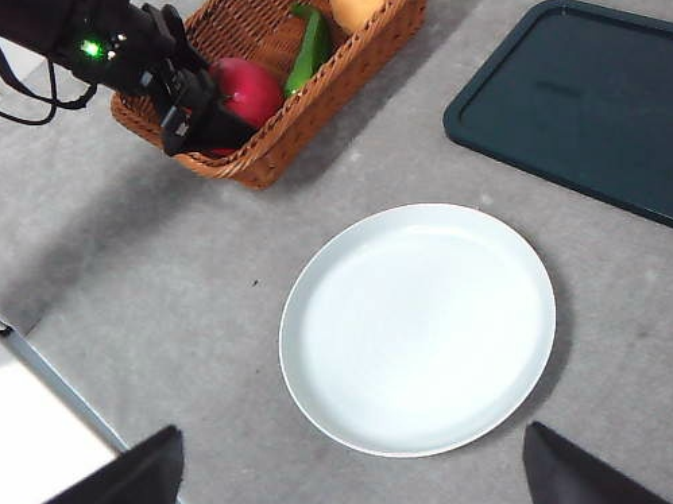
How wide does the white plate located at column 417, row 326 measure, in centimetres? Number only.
18.3
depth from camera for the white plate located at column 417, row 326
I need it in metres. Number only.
0.410
